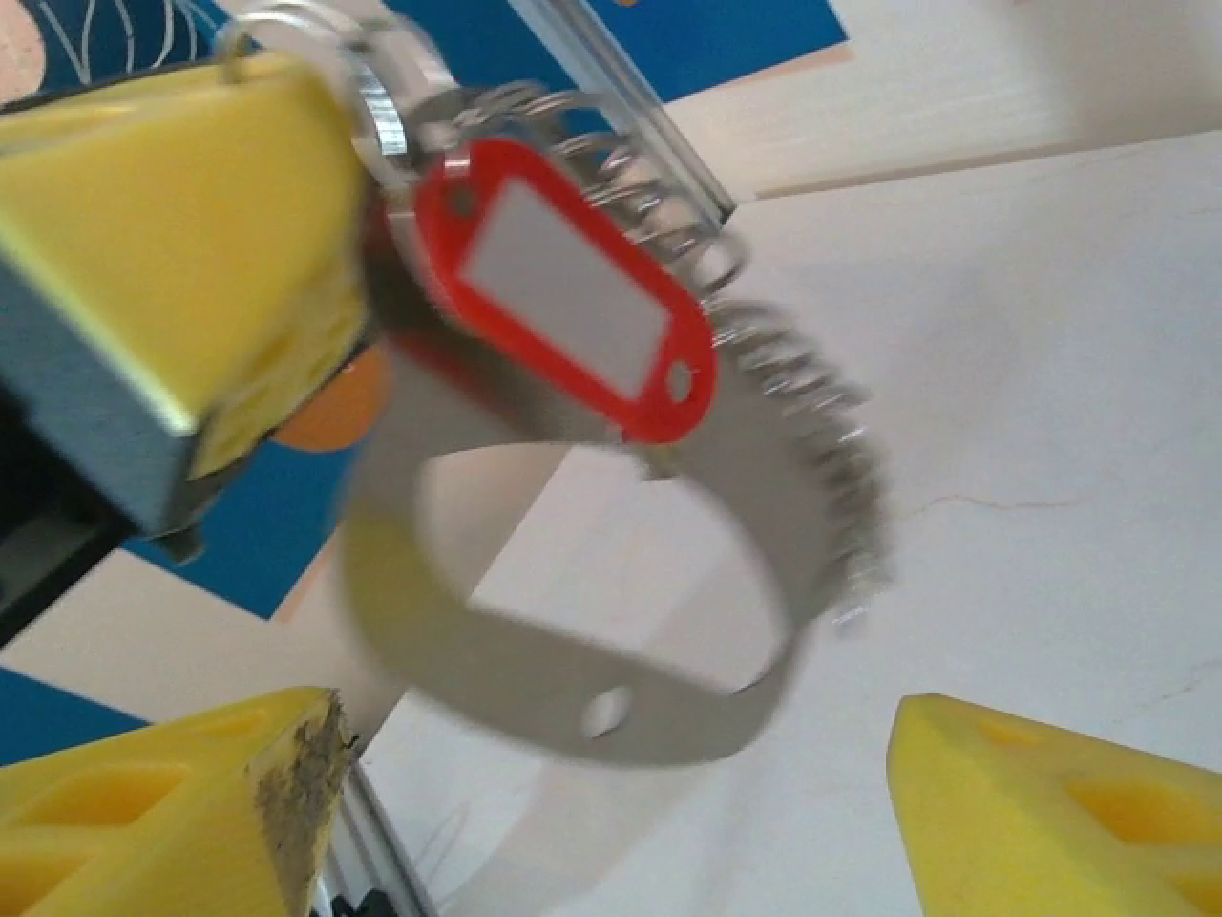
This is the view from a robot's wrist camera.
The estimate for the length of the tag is 4.6 centimetres.
